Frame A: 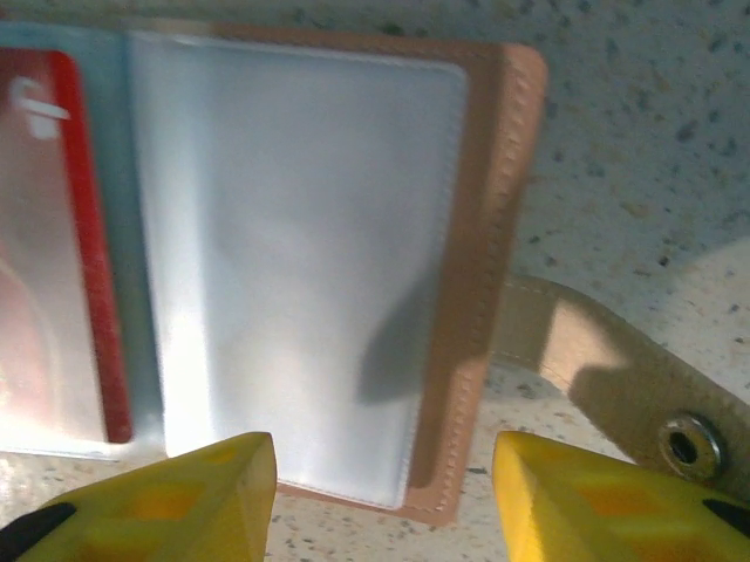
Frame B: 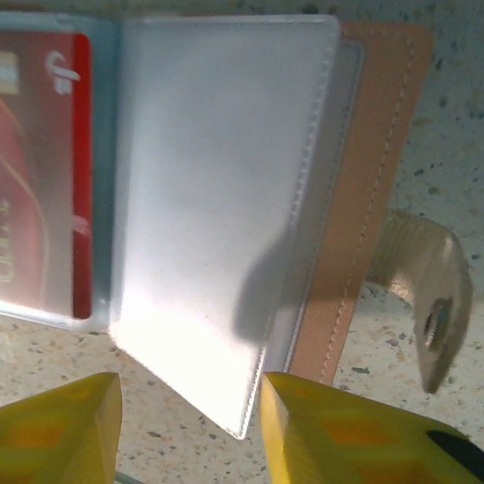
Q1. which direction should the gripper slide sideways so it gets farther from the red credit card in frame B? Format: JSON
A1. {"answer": "right"}

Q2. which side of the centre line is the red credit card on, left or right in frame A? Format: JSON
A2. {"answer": "left"}

